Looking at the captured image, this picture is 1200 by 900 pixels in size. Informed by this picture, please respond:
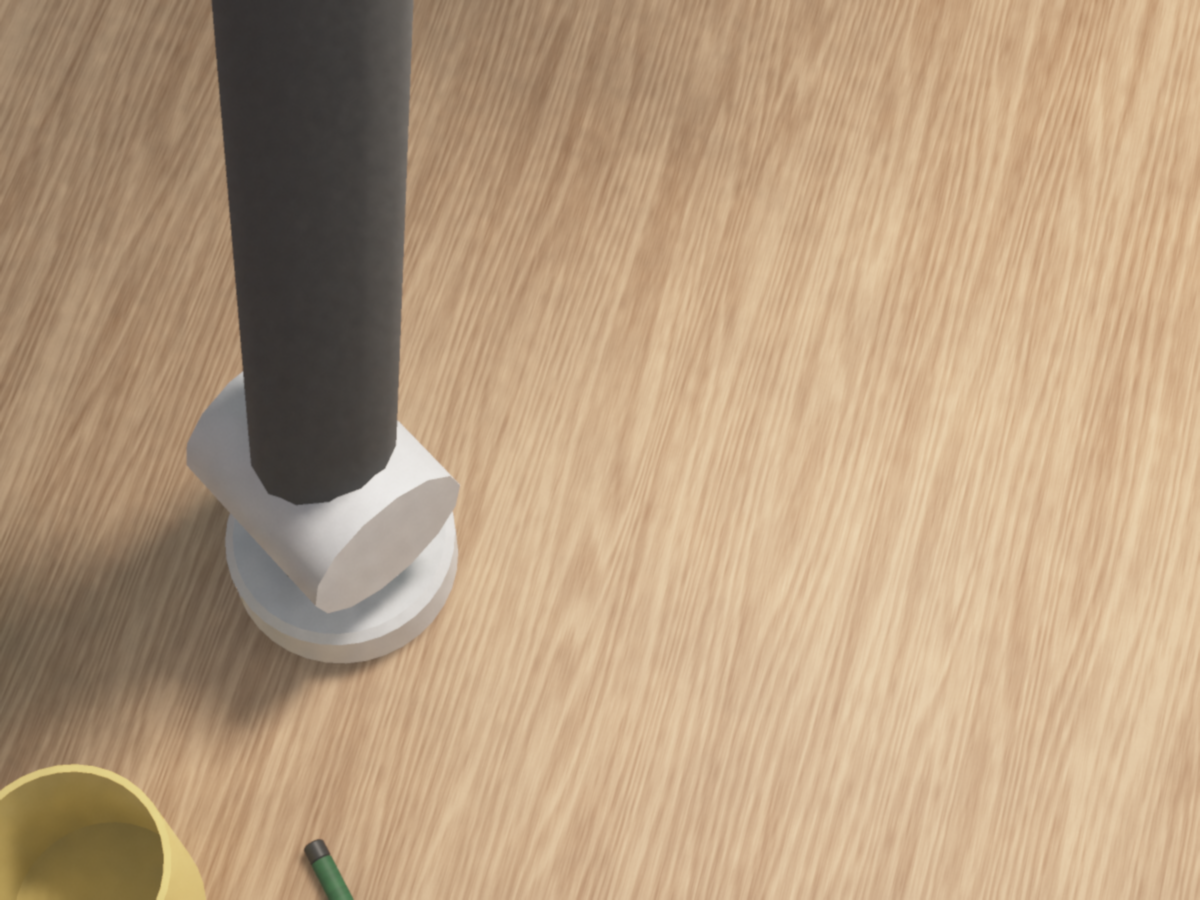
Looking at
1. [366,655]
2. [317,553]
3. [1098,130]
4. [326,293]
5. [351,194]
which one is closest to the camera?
[351,194]

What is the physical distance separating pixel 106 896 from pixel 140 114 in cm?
40.9

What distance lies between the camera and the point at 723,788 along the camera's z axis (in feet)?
3.35

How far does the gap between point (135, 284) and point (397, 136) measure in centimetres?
42.8

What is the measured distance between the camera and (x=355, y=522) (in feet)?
3.01

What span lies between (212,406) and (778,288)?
1.039 ft

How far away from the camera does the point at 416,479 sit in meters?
0.93

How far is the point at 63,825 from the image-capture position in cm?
99.5

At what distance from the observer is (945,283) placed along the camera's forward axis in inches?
44.29

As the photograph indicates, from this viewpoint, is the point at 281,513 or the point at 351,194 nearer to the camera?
the point at 351,194

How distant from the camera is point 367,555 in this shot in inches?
37.28

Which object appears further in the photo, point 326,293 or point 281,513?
point 281,513

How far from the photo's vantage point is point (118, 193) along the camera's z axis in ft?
3.75

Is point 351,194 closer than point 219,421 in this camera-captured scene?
Yes

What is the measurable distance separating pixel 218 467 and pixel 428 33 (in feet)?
1.10

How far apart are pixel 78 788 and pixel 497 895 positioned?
19.1 centimetres

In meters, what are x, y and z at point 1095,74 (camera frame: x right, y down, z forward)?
(0.261, -0.197, 1.174)

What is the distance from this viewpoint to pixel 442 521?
984 mm

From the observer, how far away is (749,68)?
1.17m

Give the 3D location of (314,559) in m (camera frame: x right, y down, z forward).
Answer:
(-0.119, 0.046, 0.928)

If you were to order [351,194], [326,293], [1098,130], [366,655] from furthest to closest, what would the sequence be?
[1098,130] → [366,655] → [326,293] → [351,194]

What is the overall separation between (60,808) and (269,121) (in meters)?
0.40

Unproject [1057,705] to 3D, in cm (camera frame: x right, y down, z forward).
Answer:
(21.3, 11.9, 103.8)
